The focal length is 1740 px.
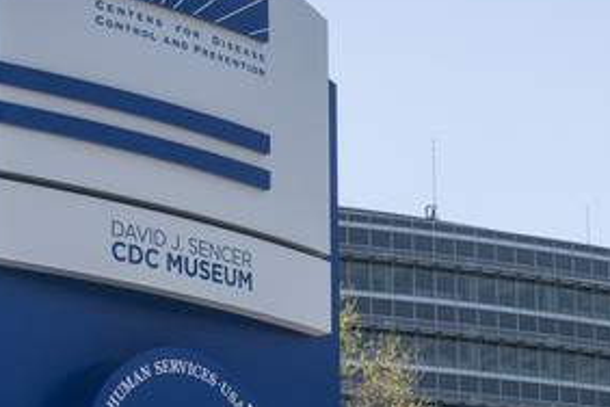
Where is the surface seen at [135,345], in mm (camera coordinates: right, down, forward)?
(-1965, 1639, 20083)

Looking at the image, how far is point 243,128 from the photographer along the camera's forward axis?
2192cm

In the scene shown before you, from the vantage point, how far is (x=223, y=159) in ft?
70.5

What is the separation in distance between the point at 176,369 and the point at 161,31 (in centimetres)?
419

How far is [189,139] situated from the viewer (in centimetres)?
2127

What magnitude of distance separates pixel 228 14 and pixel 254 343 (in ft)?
13.8

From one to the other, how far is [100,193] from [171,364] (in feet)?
6.98

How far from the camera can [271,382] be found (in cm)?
2180

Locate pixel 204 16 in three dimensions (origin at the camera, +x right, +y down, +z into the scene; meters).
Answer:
(-1.26, -2.34, 21.95)

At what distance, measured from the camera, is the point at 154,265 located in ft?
66.8

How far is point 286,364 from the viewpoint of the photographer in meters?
22.1

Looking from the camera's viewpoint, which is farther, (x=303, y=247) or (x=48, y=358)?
(x=303, y=247)

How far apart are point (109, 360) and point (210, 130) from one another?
3.36 m

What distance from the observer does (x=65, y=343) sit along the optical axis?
1929 cm

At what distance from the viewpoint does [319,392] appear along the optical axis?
22410 mm

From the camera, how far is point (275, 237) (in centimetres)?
2216

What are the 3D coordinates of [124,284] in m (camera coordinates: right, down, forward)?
(-2.08, 0.93, 19.99)

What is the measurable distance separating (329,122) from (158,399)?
5.76 metres

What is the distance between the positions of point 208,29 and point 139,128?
2.05 meters
